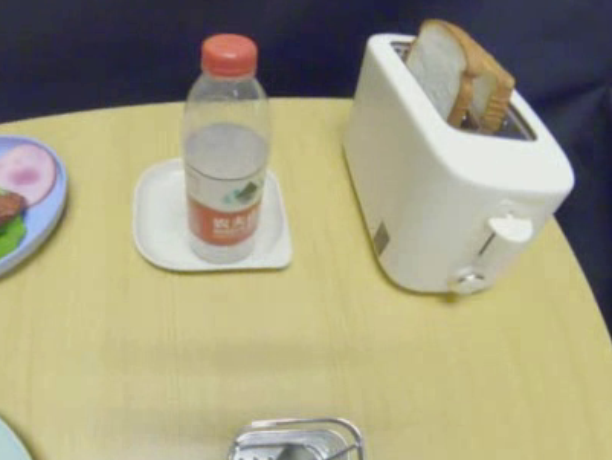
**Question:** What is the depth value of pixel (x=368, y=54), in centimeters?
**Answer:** 43.7 cm

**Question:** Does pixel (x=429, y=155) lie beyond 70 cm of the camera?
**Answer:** no

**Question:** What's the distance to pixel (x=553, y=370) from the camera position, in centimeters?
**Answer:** 42.0 cm

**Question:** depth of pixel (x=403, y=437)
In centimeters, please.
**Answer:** 34.8 cm

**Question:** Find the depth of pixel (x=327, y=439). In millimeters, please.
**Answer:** 334 mm

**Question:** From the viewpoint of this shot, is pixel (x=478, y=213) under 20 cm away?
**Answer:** no

